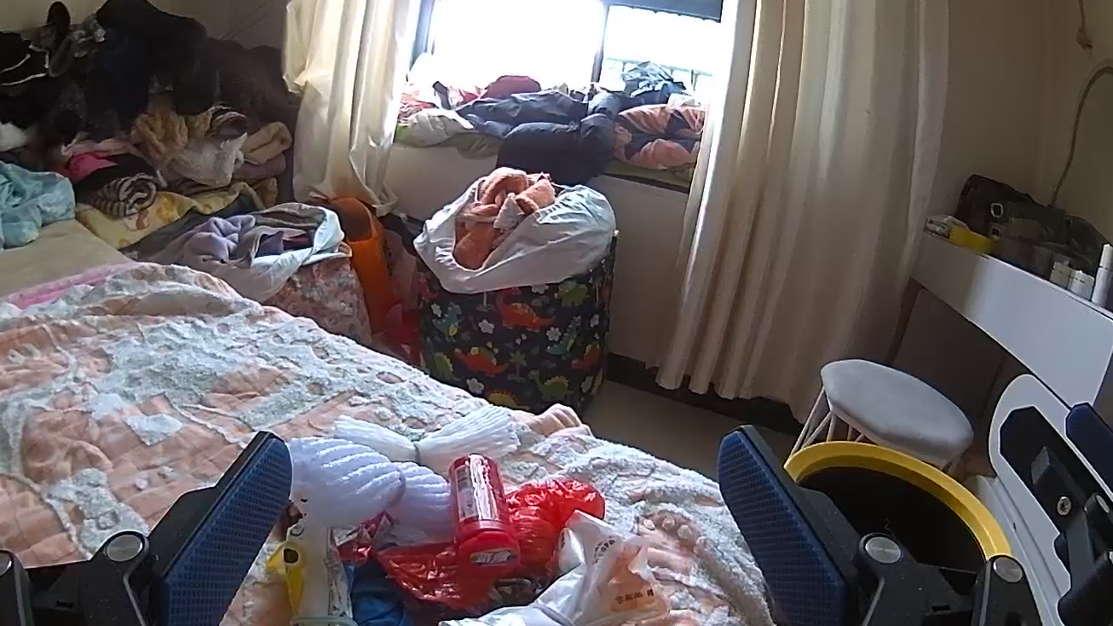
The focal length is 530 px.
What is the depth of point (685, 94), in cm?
149.2
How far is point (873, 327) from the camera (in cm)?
118.3
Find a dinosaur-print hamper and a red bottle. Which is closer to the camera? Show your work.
Dinosaur-print hamper: at (520, 344), depth: about 127.0 cm
Red bottle: at (487, 545), depth: about 25.3 cm
Compare the depths: 25.3 < 127.0
Closer: red bottle
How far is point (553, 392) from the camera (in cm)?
132.4
